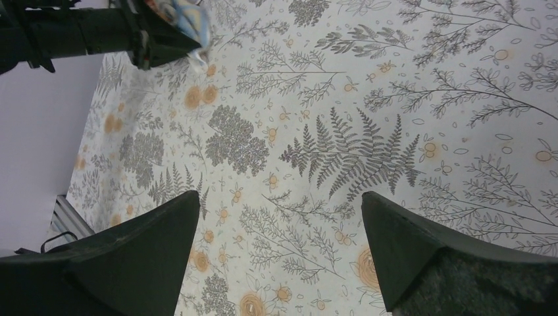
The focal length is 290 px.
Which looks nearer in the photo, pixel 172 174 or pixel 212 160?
pixel 212 160

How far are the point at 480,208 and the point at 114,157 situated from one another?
0.624 metres

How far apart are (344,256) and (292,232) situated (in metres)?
0.067

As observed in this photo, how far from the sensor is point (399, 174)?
0.274 m

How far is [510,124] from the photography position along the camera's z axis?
229 millimetres

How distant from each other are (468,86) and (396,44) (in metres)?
0.081

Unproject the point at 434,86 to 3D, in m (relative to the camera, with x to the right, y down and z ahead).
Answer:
(0.143, -0.070, 0.265)

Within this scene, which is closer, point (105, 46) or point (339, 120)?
point (339, 120)

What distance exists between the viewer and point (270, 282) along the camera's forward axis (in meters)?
0.342

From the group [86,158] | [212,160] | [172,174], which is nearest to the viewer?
[212,160]

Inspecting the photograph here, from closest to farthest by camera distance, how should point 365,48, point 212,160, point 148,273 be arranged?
point 148,273 → point 365,48 → point 212,160

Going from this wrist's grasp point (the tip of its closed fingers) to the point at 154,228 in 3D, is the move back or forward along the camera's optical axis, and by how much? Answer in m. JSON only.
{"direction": "back", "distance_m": 0.053}

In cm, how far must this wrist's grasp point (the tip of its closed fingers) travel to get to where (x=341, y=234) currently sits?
17.4

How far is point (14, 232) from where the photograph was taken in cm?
69.2

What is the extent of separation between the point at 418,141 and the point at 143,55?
0.385 meters

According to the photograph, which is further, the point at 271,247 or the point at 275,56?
the point at 275,56

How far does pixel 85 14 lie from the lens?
0.368 meters

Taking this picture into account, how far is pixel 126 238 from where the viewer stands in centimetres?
8.3

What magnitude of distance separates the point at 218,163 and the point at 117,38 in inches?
8.72

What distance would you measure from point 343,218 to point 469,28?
21.2 centimetres

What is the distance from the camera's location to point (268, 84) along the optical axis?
37.9 centimetres

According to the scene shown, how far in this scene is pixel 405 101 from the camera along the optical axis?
0.912ft

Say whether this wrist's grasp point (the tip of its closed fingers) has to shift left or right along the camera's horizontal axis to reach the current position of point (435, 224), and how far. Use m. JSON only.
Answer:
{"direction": "right", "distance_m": 0.055}

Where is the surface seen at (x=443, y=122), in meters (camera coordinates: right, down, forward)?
(0.147, -0.036, 0.257)

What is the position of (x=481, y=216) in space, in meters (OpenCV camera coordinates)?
(0.166, 0.045, 0.234)

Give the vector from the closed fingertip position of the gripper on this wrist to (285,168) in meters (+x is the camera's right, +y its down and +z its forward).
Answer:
(0.006, -0.009, 0.198)

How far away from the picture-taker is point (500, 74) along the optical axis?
237 millimetres
